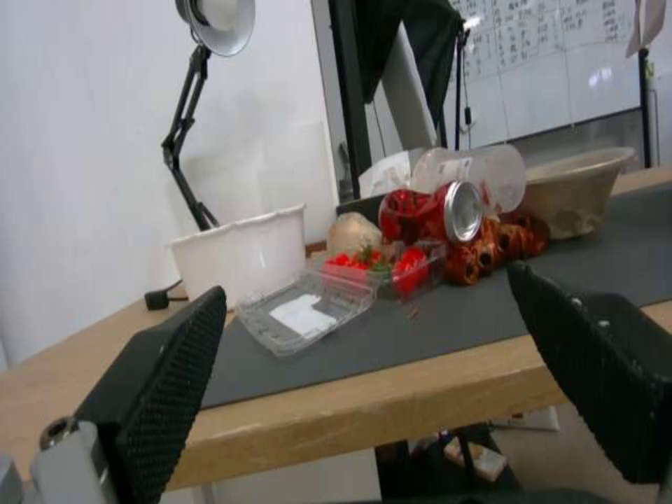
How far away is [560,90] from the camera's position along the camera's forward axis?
2512 millimetres

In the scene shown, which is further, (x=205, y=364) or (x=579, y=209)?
(x=579, y=209)

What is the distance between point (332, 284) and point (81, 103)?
2.675 feet

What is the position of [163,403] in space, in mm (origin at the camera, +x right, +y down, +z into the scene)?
(-42, 26, 81)

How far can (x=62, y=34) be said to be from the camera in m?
0.812

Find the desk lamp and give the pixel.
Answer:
(213, 21)

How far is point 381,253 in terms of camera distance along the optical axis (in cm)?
44.3

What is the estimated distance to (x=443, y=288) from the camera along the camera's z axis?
0.368 metres

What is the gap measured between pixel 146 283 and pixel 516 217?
0.856 metres

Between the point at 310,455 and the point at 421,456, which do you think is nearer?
the point at 310,455

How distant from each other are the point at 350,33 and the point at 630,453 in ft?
3.256

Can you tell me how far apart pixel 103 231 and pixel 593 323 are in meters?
1.029

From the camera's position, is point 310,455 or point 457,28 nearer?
point 310,455

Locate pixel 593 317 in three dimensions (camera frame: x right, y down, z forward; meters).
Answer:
(0.062, 0.010, 0.082)

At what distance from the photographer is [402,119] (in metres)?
1.516

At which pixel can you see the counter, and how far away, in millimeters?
(392,410), 211 millimeters

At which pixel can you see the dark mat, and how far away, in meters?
(490,309), 0.296 meters

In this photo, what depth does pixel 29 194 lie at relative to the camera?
0.849 meters

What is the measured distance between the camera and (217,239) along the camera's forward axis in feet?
1.523

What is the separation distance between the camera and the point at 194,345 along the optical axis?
97 mm
